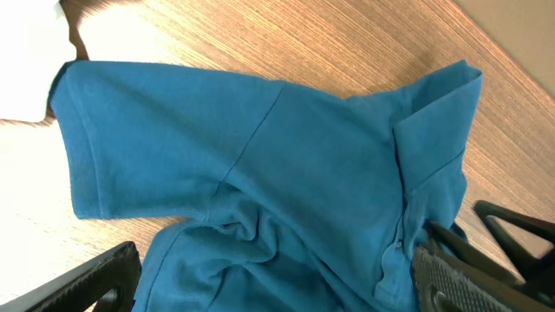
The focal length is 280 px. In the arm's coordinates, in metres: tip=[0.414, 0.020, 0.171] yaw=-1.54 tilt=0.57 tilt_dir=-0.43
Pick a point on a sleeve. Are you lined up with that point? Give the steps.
Sleeve: pixel (159, 120)
Spot straight below the gripper: (225, 202)
Offset right in the picture ≈ -0.059 m
Offset up in the picture ≈ 0.071 m
Picture right, in the arm's axes = (cos(yaw), sin(yaw)) = (cos(-1.54), sin(-1.54)) = (0.031, -1.000)
Picture up, in the arm's axes = (-sin(yaw), cos(yaw)) = (1.000, 0.031)
Move = offset right × picture right + offset up × picture up = -0.059 × (0.031, -1.000) + 0.071 × (1.000, 0.031) = (0.069, 0.061) m
Goal = tip + move = (0.414, 0.020) + (0.069, 0.061) = (0.483, 0.081) m
Distance to move = √(0.069² + 0.061²) = 0.092 m
Lined up (within 0.02 m)? 0.092 ≥ 0.02, so no
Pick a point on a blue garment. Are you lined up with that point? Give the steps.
Blue garment: pixel (307, 176)
Spot straight below the gripper: (225, 202)
Offset right in the picture ≈ 0.084 m
Offset up in the picture ≈ 0.023 m
Picture right, in the arm's axes = (cos(yaw), sin(yaw)) = (cos(-1.54), sin(-1.54)) = (0.031, -1.000)
Picture up, in the arm's axes = (-sin(yaw), cos(yaw)) = (1.000, 0.031)
Move = offset right × picture right + offset up × picture up = 0.084 × (0.031, -1.000) + 0.023 × (1.000, 0.031) = (0.026, -0.083) m
Goal = tip + move = (0.414, 0.020) + (0.026, -0.083) = (0.440, -0.063) m
Distance to move = √(0.026² + (-0.083)²) = 0.087 m
Lined up (within 0.02 m)? 0.087 ≥ 0.02, so no
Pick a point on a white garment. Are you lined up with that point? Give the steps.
White garment: pixel (37, 50)
Spot straight below the gripper: (225, 202)
Offset right in the picture ≈ -0.154 m
Offset up in the picture ≈ 0.125 m
Picture right, in the arm's axes = (cos(yaw), sin(yaw)) = (cos(-1.54), sin(-1.54)) = (0.031, -1.000)
Picture up, in the arm's axes = (-sin(yaw), cos(yaw)) = (1.000, 0.031)
Move = offset right × picture right + offset up × picture up = -0.154 × (0.031, -1.000) + 0.125 × (1.000, 0.031) = (0.120, 0.158) m
Goal = tip + move = (0.414, 0.020) + (0.120, 0.158) = (0.534, 0.178) m
Distance to move = √(0.120² + 0.158²) = 0.198 m
Lined up (within 0.02 m)? 0.198 ≥ 0.02, so no
